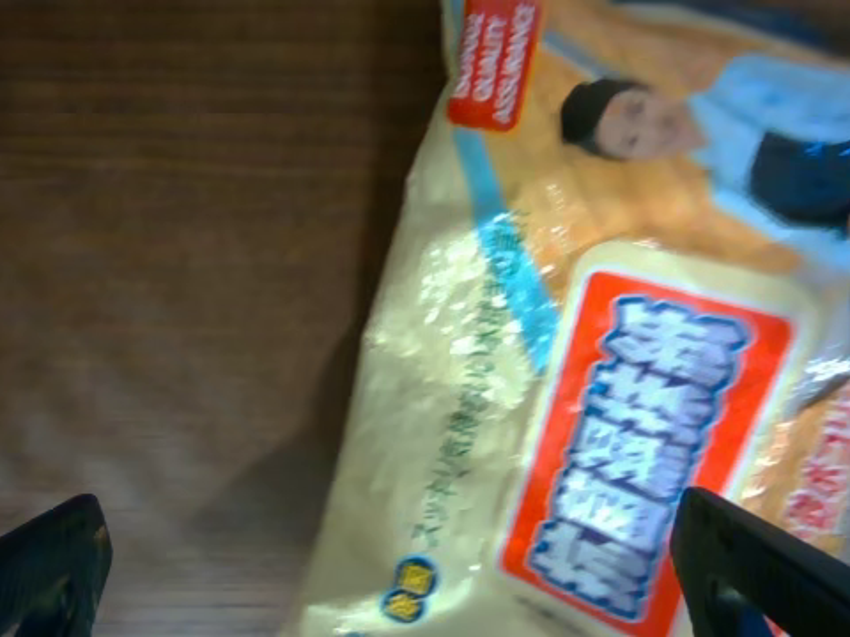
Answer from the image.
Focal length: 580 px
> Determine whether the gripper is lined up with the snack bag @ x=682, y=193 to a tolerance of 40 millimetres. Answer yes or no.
No
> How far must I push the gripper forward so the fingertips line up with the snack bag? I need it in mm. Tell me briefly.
Still 47 millimetres.
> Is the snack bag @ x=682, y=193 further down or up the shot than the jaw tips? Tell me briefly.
The snack bag @ x=682, y=193 is further up in the shot.
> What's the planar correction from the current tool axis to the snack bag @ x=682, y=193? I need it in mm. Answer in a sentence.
Move the gripper 61 millimetres right and 43 millimetres up.
